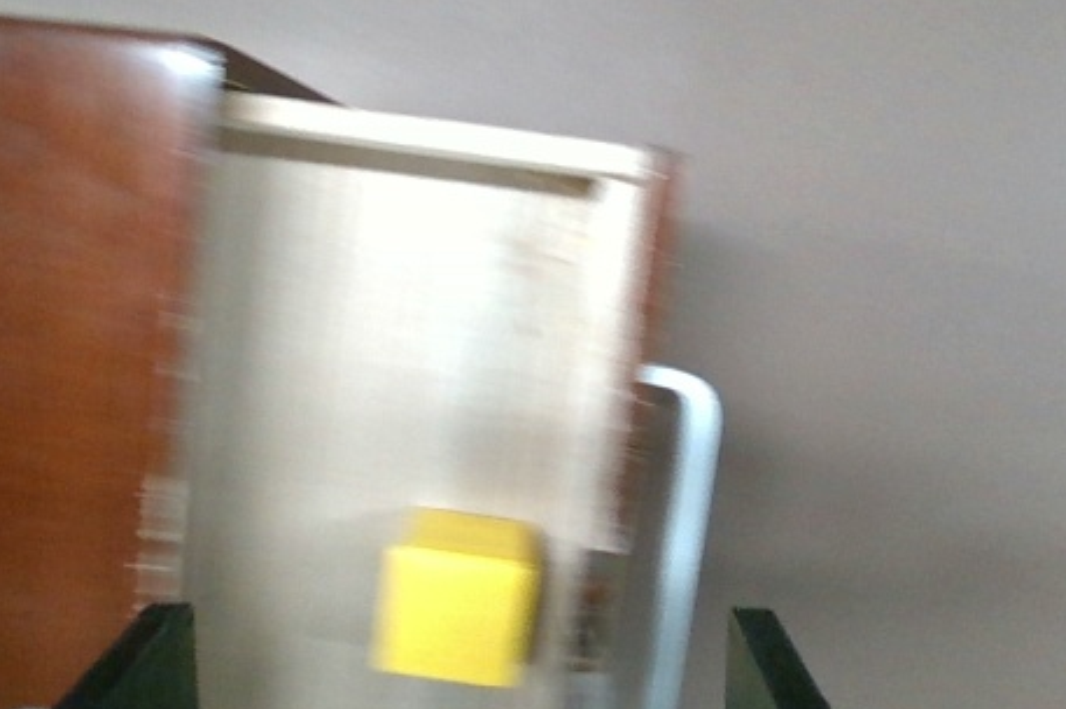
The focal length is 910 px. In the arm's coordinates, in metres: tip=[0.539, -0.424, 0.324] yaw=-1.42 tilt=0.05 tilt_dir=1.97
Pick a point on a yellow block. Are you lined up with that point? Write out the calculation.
Yellow block: pixel (458, 584)
Where the gripper would land: (520, 383)
Error right in the image ≈ -0.022 m
Error up in the image ≈ -0.063 m
Image right, in the arm's axes = (cos(yaw), sin(yaw)) = (cos(-1.42), sin(-1.42)) = (0.150, -0.989)
Image up, in the arm's axes = (-sin(yaw), cos(yaw)) = (0.989, 0.150)
Move = error right × image right + error up × image up = -0.022 × (0.150, -0.989) + (-0.063) × (0.989, 0.150) = (-0.066, 0.012) m
Target = tip + move = (0.539, -0.424) + (-0.066, 0.012) = (0.473, -0.412) m
Distance to move = √((-0.066)² + 0.012²) = 0.067 m
Lined up (within 0.02 m)? 0.067 ≥ 0.02, so no
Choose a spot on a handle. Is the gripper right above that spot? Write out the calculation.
Handle: pixel (696, 427)
Where the gripper would land: (520, 383)
Error right in the image ≈ 0.069 m
Error up in the image ≈ -0.014 m
Image right, in the arm's axes = (cos(yaw), sin(yaw)) = (cos(-1.42), sin(-1.42)) = (0.150, -0.989)
Image up, in the arm's axes = (-sin(yaw), cos(yaw)) = (0.989, 0.150)
Move = error right × image right + error up × image up = 0.069 × (0.150, -0.989) + (-0.014) × (0.989, 0.150) = (-0.003, -0.070) m
Target = tip + move = (0.539, -0.424) + (-0.003, -0.070) = (0.536, -0.494) m
Distance to move = √((-0.003)² + (-0.070)²) = 0.070 m
Lined up (within 0.02 m)? 0.070 ≥ 0.02, so no
